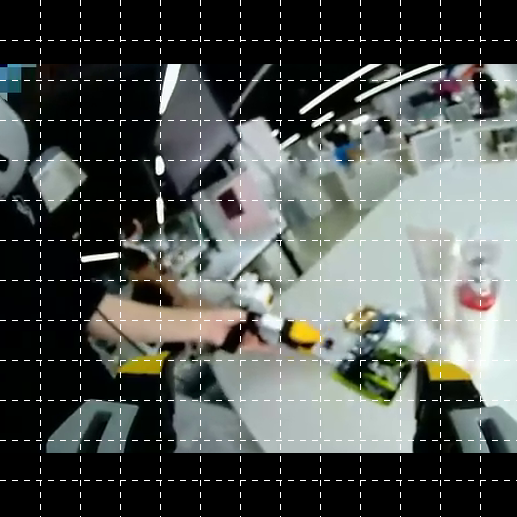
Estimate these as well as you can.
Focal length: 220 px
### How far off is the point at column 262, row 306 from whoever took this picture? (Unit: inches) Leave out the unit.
15.5

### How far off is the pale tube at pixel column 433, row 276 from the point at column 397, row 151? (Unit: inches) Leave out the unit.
97.3

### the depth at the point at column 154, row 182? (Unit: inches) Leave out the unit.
53.4

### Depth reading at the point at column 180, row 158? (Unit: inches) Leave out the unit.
32.5

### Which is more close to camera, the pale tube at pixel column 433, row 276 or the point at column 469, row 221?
pale tube at pixel column 433, row 276

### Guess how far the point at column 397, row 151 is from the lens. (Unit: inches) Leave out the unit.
74.8

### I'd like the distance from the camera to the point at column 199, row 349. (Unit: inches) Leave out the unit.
63.2

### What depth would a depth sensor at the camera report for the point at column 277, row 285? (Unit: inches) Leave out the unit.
87.5

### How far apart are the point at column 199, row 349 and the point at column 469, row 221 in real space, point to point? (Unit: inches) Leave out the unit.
69.6

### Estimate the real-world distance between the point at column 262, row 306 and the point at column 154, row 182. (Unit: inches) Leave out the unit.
52.9

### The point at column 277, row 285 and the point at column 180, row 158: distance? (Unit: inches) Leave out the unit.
64.5

